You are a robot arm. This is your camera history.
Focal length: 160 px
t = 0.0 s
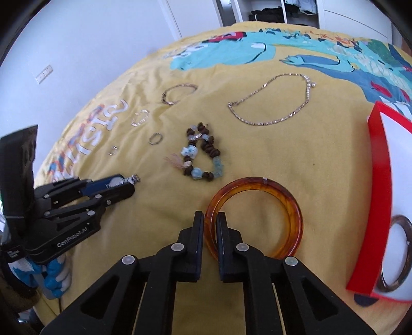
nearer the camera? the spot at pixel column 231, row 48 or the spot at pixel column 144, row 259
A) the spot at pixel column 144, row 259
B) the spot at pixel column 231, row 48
A
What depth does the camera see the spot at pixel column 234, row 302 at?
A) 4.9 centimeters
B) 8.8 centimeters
B
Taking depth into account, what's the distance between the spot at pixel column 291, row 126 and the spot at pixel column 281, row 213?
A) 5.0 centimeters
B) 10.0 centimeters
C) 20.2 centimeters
B
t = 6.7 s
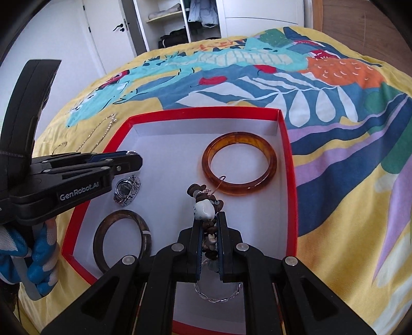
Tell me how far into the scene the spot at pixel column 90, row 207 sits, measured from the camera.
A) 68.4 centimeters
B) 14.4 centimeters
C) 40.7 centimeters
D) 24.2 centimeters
B
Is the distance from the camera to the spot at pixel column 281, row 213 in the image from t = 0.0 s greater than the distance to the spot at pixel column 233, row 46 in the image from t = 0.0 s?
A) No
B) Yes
A
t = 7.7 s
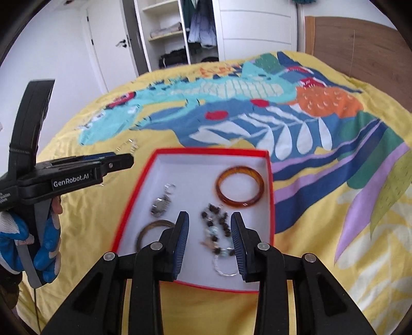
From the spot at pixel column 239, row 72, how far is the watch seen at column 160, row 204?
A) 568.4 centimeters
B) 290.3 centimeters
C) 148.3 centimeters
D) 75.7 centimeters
D
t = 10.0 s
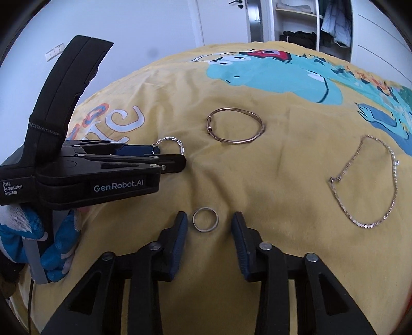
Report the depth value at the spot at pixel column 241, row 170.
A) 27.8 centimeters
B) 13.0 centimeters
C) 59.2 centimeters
B
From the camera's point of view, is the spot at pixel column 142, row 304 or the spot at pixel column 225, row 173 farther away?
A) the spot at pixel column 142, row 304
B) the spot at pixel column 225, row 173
B
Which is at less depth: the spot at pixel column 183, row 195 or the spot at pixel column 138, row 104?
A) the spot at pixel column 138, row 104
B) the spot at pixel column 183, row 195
B
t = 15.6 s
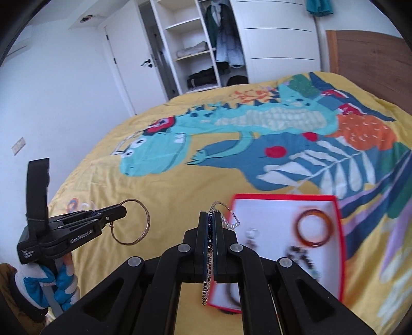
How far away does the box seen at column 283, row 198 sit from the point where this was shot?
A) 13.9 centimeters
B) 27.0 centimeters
B
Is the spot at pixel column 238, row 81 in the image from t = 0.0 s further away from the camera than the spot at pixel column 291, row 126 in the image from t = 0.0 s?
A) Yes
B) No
A
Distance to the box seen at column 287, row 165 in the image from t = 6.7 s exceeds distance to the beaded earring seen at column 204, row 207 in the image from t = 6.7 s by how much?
2.1 centimeters
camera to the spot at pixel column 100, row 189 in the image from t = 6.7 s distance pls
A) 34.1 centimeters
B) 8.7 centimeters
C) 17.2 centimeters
B
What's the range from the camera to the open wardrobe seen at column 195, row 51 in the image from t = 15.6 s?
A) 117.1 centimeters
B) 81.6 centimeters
A
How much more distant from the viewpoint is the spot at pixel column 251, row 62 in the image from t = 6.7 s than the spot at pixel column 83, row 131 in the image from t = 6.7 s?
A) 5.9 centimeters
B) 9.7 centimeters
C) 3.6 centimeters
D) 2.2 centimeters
A
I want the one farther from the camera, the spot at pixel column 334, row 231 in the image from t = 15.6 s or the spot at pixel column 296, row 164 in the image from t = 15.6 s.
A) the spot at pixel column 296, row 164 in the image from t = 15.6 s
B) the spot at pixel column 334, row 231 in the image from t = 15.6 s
A
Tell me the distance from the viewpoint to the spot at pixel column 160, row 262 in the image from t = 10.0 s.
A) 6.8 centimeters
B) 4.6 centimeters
A
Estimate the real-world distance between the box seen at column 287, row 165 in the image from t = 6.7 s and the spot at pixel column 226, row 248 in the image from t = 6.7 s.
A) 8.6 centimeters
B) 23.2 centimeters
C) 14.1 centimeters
A
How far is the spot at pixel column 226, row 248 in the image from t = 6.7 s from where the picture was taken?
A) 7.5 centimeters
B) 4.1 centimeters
A
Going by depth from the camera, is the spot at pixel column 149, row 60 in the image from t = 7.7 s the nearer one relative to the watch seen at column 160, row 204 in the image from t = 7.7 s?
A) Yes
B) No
B
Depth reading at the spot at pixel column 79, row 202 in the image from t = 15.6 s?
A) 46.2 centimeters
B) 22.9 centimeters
A
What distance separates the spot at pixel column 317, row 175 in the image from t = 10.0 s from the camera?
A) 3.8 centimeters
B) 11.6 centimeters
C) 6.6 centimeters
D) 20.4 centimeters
B
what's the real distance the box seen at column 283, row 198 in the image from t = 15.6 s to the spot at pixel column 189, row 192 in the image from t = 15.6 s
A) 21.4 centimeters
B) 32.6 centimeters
A
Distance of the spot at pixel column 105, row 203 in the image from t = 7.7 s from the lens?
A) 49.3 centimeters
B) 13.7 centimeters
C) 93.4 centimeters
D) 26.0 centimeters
D
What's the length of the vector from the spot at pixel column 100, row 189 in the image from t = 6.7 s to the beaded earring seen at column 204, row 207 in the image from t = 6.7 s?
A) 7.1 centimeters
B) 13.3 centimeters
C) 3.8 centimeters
A
